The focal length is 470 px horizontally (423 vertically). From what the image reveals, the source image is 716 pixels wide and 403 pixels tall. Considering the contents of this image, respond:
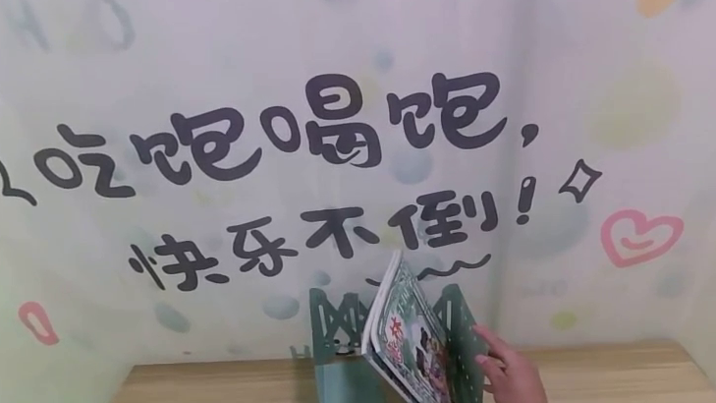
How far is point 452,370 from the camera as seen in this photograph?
2.466 ft

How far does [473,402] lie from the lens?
2.309ft

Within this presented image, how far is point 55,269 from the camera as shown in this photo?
681mm

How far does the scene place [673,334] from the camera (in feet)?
2.596

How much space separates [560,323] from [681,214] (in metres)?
0.284

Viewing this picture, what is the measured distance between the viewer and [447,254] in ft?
2.319

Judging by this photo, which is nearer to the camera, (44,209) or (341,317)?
(44,209)

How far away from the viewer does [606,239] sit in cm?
71.8

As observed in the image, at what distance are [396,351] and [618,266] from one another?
429 millimetres

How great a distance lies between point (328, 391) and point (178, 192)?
420 mm

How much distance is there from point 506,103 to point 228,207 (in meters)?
0.400

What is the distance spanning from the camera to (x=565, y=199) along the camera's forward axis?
680mm

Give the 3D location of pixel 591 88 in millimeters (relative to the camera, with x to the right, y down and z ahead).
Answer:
(296, -157, 590)

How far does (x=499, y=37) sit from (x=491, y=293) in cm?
43.8

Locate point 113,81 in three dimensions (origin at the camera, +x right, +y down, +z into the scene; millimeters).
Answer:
(-277, -148, 580)

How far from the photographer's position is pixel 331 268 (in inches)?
29.07

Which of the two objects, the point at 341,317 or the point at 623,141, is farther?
the point at 341,317

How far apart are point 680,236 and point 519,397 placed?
41.4 centimetres

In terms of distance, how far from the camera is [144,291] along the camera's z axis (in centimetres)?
76.8

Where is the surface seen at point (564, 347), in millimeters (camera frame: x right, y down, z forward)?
(392, 305, 836)

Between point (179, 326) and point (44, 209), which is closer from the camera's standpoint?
point (44, 209)
